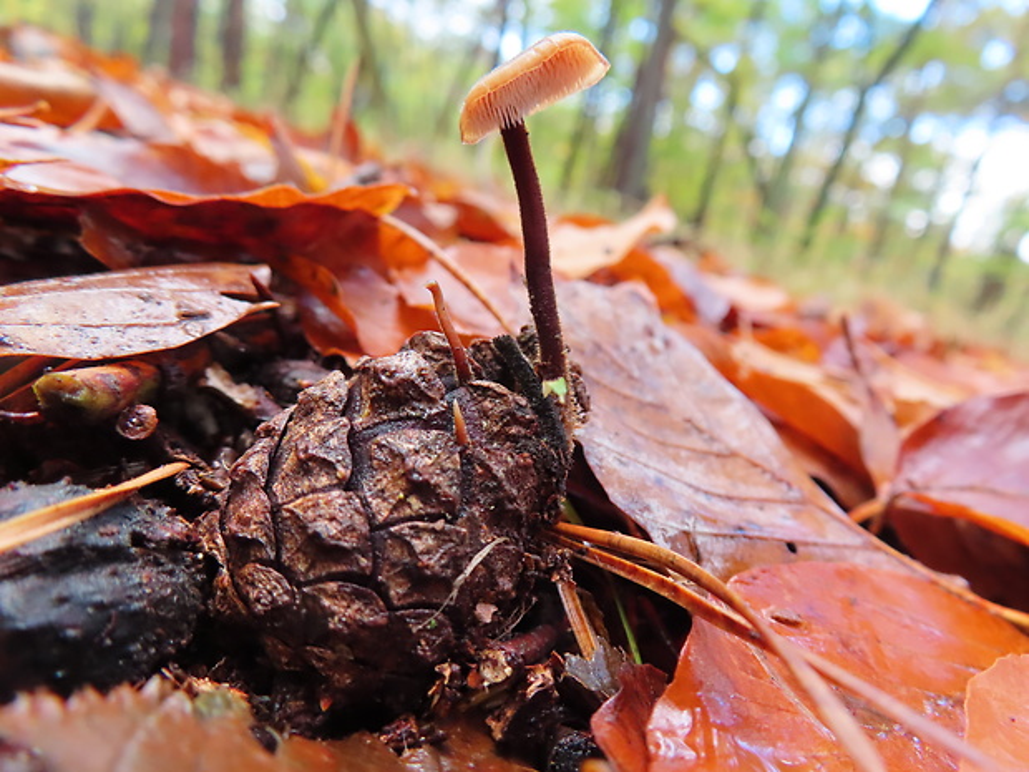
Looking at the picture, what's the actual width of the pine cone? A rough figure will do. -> 4 cm
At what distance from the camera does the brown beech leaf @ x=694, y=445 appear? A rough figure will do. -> 10 cm
